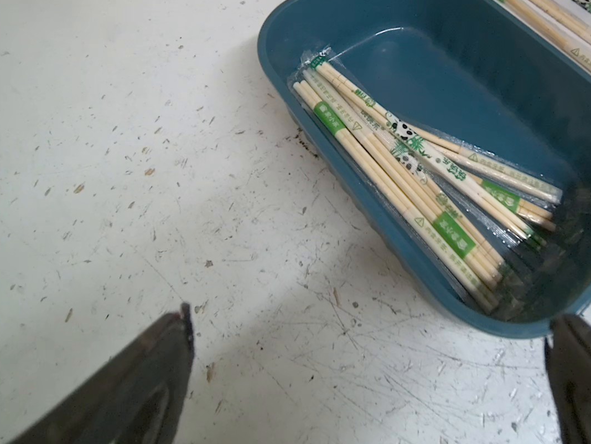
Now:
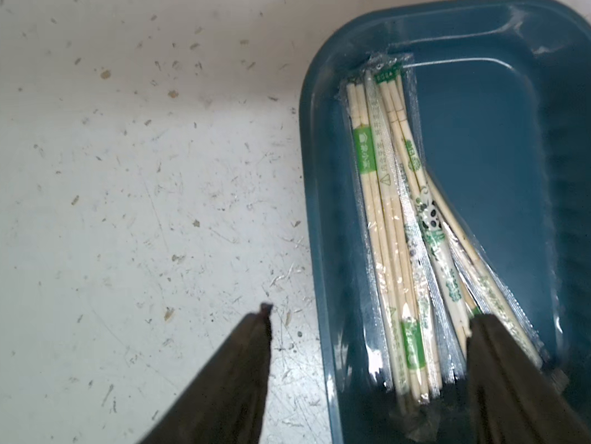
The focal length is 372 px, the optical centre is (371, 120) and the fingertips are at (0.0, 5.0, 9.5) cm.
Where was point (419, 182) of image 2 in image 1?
[381, 112]
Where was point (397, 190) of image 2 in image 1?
[369, 130]
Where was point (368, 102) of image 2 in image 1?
[313, 87]
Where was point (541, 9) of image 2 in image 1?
out of view
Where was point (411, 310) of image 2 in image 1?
[435, 209]
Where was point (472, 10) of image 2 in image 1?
out of view
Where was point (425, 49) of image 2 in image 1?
[337, 41]
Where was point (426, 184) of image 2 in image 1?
[388, 111]
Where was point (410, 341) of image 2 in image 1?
[451, 230]
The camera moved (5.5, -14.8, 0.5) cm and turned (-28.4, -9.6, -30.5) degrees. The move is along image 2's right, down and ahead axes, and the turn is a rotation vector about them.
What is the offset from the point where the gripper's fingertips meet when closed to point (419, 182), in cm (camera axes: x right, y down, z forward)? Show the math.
Match in image 1: (381, 112)
Lens distortion: small
With the camera's turn undone = (381, 112) rotated by (28.4, 9.6, 30.5) degrees = (506, -58)
Parallax in y = -58 - 182 = -240 px
Pixels from centre = -58 - 120 = -178 px
Depth = (focal length * move down - pixels from centre * move ahead) / parallax = (372 * (-14.8) - (-178) * 0.5) / (-240) = (-5505.6 - (-89)) / (-240) = -5416.6 / (-240) = 22.6 cm
Right of the camera ~ 2.9 cm
Down from the camera ~ 3.5 cm
From the fingertips = (right, down, depth) - fingertips = (2.9, 3.5, 22.6) - (0.0, 5.0, 9.5) = (2.9, -1.5, 13.1) cm
Is that point where the fingertips would close? no
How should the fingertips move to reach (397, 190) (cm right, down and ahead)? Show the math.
Match in image 1: (369, 130)
Lens distortion: small
With the camera's turn undone = (369, 130) rotated by (28.4, 9.6, 30.5) degrees = (481, -45)
Parallax in y = -45 - 190 = -235 px
Pixels from centre = -45 - 120 = -165 px
Depth = (focal length * move down - pixels from centre * move ahead) / parallax = (372 * (-14.8) - (-165) * 0.5) / (-235) = (-5505.6 - (-82.5)) / (-235) = -5423.1 / (-235) = 23.1 cm
Right of the camera ~ 1.6 cm
Down from the camera ~ 4.1 cm
From the fingertips = (right, down, depth) - fingertips = (1.6, 4.1, 23.1) - (0.0, 5.0, 9.5) = (1.6, -0.9, 13.6) cm
Is that point where the fingertips would close? no
